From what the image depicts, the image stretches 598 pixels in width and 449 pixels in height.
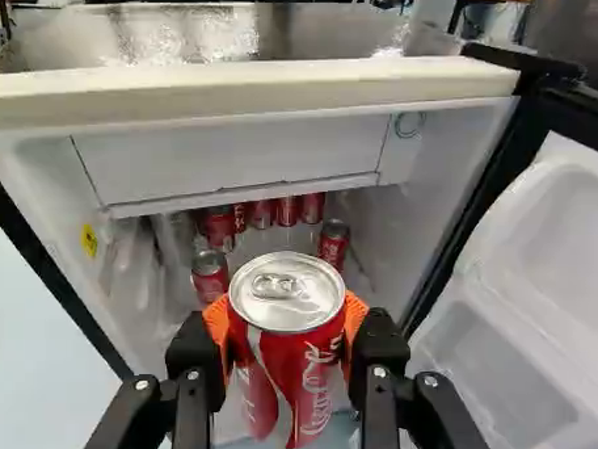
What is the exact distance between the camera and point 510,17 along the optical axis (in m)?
2.623

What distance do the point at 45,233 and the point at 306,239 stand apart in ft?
1.772

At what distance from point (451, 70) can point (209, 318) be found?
26.5 cm

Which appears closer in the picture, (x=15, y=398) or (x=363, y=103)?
(x=363, y=103)

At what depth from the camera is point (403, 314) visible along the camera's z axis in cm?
51.4

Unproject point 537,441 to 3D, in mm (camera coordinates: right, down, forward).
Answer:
(226, 206, 284)

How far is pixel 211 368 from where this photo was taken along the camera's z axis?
12.2 centimetres

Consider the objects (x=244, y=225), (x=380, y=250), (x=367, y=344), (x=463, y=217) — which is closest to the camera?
(x=367, y=344)

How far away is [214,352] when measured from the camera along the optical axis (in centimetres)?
12.3

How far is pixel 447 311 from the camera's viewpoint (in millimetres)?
345

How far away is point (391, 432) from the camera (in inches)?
3.91

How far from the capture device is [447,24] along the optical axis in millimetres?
2827

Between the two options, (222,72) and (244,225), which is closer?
(222,72)

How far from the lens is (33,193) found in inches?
8.99

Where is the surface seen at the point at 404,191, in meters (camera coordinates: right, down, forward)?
(0.151, -0.047, 0.456)

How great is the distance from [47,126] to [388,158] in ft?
1.152

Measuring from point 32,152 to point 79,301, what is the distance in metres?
0.151

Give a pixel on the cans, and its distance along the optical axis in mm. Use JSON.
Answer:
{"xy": [210, 276], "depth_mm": 475}

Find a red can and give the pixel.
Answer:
(287,344)
